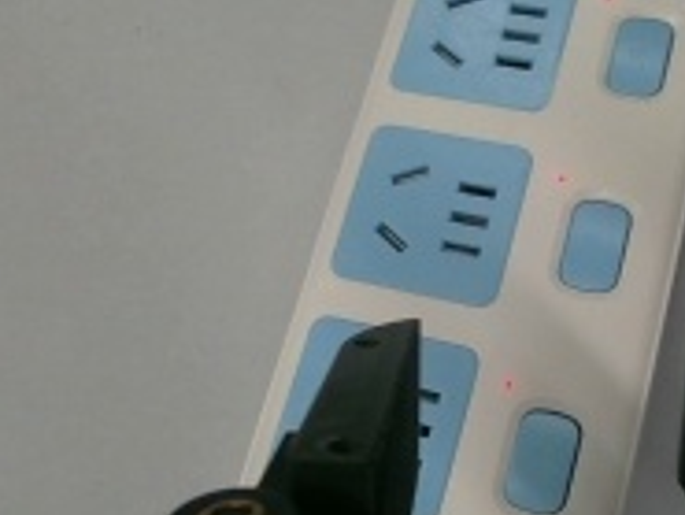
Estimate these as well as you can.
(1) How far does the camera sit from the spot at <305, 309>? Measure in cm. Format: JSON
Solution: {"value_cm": 16.2}
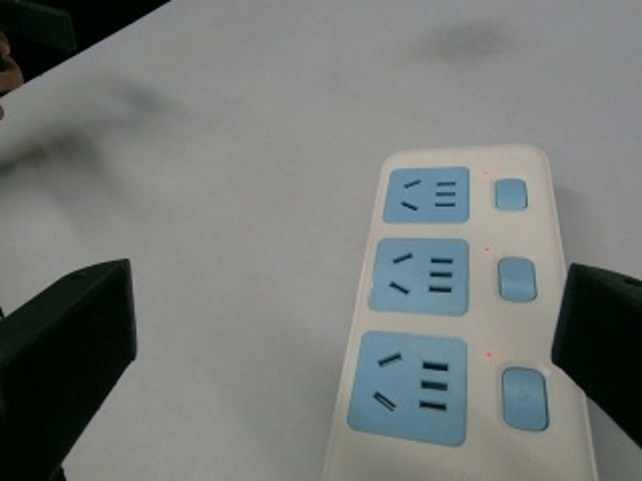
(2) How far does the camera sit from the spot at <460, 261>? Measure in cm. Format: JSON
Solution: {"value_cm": 16.2}
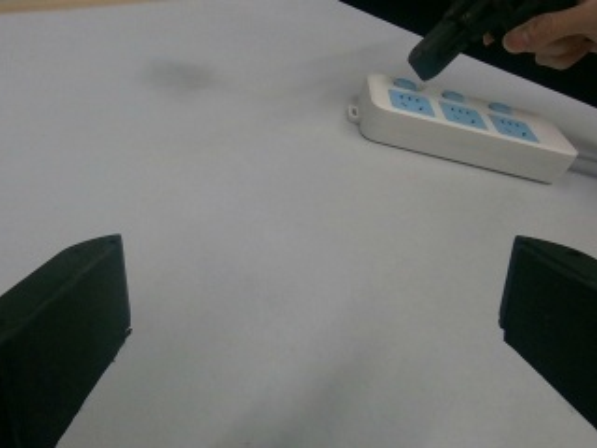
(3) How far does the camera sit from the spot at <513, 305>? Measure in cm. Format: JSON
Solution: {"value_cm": 9.2}
